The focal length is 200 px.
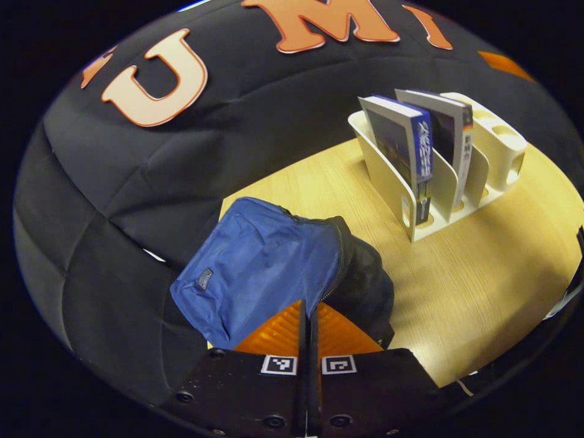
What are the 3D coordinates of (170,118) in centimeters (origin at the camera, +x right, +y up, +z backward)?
(-33.3, 30.8, -38.6)

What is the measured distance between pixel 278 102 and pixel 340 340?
1.809 ft

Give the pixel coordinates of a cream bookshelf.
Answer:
(491, 152)

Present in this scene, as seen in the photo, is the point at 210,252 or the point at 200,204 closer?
the point at 210,252

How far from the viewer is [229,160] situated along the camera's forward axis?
57.8cm

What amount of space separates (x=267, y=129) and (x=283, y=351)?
1.861 ft

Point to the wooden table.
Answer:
(491,261)

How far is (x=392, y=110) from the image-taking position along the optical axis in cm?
19.1

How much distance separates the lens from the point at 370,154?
0.337m

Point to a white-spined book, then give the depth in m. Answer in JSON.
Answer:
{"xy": [449, 128], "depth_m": 0.187}

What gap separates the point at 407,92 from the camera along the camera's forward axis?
0.232 metres

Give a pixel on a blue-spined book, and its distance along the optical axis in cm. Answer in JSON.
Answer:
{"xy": [401, 146], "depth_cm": 22.6}

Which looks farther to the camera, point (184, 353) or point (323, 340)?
point (184, 353)

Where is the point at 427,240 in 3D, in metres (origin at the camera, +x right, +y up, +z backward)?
(0.243, -0.043, -0.286)

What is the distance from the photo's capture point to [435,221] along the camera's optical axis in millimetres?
290

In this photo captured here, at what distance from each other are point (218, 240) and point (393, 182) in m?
0.355

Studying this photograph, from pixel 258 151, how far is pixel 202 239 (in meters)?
0.464

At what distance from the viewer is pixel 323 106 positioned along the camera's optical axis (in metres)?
0.458

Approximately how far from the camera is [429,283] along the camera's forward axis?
242mm

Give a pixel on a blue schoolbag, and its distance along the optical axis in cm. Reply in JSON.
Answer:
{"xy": [261, 267], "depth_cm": 30.4}

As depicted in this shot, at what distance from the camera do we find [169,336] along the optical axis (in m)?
0.471

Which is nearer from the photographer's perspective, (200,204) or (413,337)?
(413,337)
